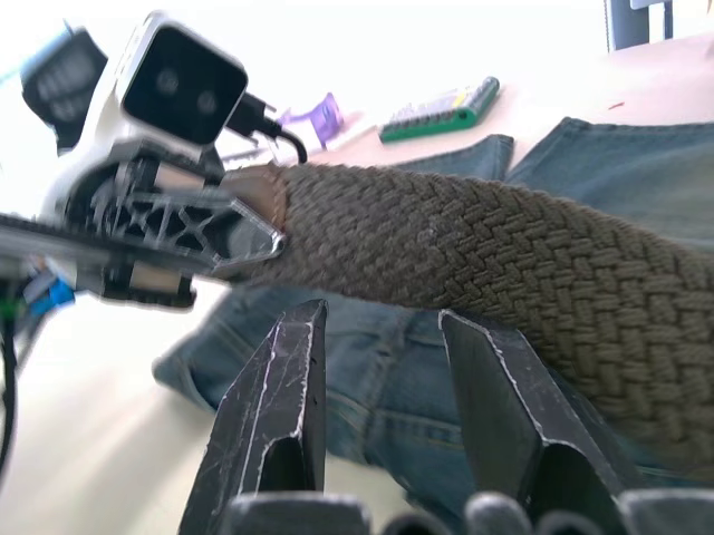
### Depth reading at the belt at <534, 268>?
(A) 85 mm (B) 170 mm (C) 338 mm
(A)

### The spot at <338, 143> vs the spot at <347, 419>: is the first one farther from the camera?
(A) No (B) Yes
(B)

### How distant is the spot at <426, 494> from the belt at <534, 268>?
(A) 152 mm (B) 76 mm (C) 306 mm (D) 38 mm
(A)

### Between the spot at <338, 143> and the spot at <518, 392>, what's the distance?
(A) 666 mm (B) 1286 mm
(A)

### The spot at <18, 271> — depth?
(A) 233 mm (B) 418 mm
(A)

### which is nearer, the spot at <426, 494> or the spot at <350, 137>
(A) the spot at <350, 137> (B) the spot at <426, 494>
(B)

